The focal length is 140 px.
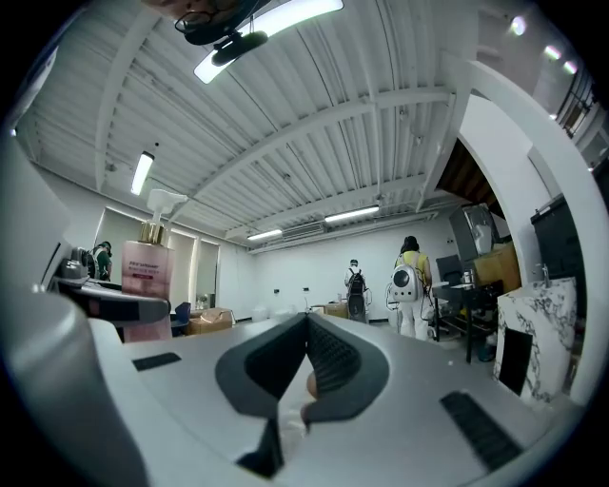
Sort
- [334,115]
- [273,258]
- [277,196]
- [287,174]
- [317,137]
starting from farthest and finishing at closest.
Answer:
[273,258]
[277,196]
[287,174]
[317,137]
[334,115]

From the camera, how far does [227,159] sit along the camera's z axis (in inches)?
75.05

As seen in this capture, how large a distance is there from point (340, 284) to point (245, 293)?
3.568 metres

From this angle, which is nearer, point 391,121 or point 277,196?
point 391,121

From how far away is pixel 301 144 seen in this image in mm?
1820

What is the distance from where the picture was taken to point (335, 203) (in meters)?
2.996

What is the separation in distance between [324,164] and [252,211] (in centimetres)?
217.0

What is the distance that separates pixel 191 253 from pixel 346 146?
4.881 meters

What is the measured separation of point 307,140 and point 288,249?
399.8cm

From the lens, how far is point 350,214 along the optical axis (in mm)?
3072

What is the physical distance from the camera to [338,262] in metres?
4.387

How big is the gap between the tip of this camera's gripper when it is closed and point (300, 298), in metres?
4.887

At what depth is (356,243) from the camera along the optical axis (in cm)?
427.1

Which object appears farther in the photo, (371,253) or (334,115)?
(371,253)

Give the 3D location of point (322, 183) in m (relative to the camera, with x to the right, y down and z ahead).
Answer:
(0.304, -1.178, 2.672)

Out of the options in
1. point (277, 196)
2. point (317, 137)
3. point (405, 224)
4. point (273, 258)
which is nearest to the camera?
point (317, 137)

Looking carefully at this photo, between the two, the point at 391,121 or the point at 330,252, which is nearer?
the point at 391,121

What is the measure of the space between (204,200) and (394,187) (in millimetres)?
4084

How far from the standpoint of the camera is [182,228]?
3.442m

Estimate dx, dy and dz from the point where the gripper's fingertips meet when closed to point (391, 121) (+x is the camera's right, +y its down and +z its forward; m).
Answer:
(1.139, -1.680, 1.288)

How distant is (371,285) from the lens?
12.448ft

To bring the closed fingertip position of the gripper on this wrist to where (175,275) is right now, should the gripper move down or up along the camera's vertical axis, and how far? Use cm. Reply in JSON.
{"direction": "down", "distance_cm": 85.3}

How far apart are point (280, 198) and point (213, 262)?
3346mm

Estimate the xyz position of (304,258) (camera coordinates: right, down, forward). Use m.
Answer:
(-0.054, 0.521, 4.929)

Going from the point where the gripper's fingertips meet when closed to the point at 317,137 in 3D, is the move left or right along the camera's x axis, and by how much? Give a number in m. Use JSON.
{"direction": "right", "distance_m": 0.157}

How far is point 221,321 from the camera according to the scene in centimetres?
257.7

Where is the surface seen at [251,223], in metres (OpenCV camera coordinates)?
(-1.603, -0.591, 4.016)
